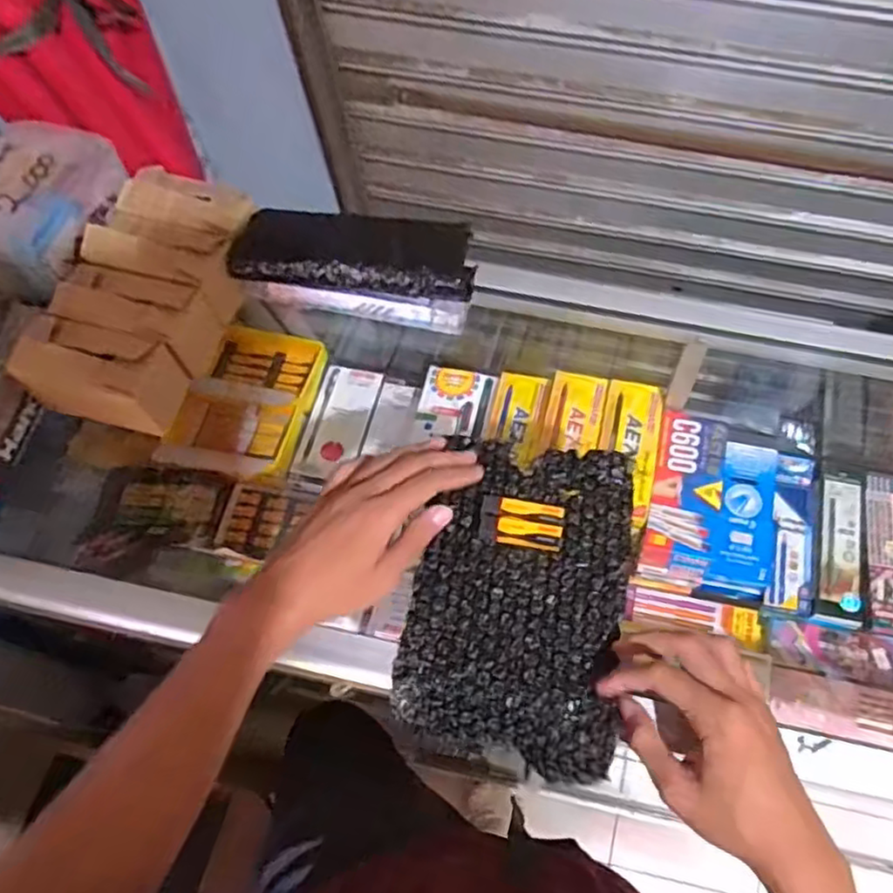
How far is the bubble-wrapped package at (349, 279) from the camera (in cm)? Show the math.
Edge pixels: (233, 240), (475, 282)
Real size ≈ 20.1 cm
Size in the image = √((475 - 233)² + (282 - 240)²) = 246 px
Focal length ≈ 670 px
Distance = focal length · real size / size in the image = 670 · 20.1 / 246 = 54.7 cm
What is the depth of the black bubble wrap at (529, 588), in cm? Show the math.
Edge pixels: (549, 450), (549, 784)
Real size ≈ 24.0 cm
Size in the image = 784 - 450 = 334 px
Distance = focal length · real size / size in the image = 670 · 24.0 / 334 = 48.1 cm
